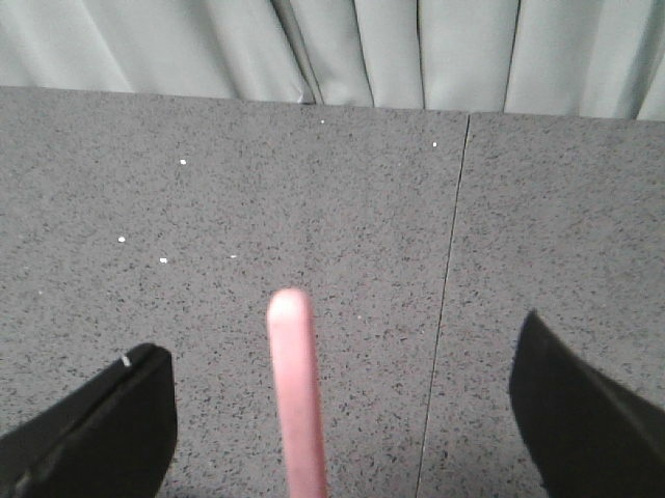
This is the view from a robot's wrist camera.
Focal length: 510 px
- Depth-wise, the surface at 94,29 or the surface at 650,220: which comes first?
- the surface at 650,220
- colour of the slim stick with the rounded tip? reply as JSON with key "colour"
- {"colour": "pink"}
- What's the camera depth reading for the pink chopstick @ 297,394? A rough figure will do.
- 3 in
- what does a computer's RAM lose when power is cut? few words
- its stored data
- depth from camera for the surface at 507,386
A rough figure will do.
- 12 in
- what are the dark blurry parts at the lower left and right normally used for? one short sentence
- They're gripper fingers, used for grasping and holding objects.
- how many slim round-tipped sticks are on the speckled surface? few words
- just one
